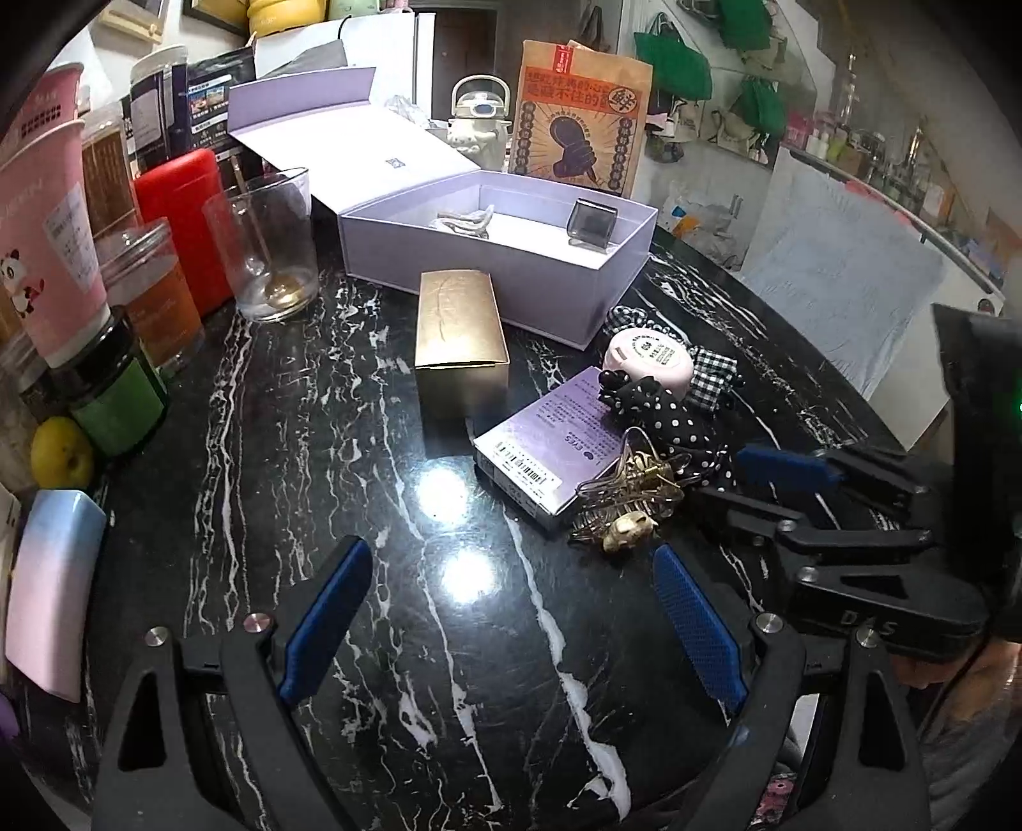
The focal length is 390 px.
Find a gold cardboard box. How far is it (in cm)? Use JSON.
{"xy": [459, 341], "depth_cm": 18.5}
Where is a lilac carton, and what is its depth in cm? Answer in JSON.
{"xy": [562, 440], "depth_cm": 17.6}
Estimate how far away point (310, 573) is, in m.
0.141
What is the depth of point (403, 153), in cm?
34.0
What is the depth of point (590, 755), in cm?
10.1
